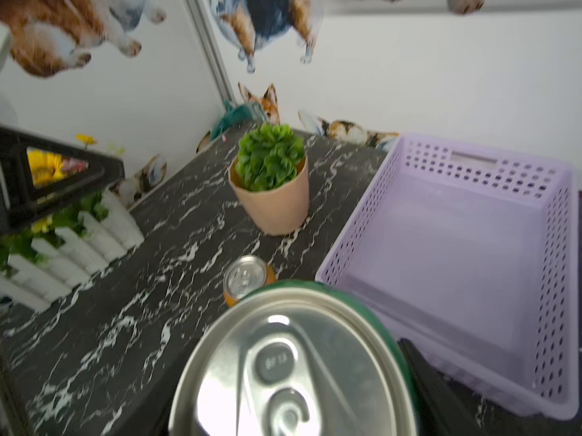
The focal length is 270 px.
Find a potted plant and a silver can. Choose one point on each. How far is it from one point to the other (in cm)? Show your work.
Potted plant: at (269, 166), depth ≈ 43.2 cm
Silver can: at (291, 368), depth ≈ 7.3 cm
Gap in the image plane ≈ 10.5 cm
Depth gap = 43.2 − 7.3 = 35.9 cm
Total distance = √(gap in the image plane² + depth gap²) = √(10.5² + 35.9²) = 37.4 cm
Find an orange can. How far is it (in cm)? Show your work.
Position in the image: (248, 274)
Edge pixels: (223, 288), (267, 263)
Size in the image = √((267 − 223)² + (288 − 263)²) = 51 px
True size ≈ 5.9 cm
Depth = focal length × true size ÷ size in the image = 270 × 5.9 ÷ 51 = 31.2 cm
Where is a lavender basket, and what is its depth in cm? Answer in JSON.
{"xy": [455, 249], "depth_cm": 42.4}
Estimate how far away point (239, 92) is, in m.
0.845
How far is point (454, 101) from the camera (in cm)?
50.0
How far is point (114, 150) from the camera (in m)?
0.663
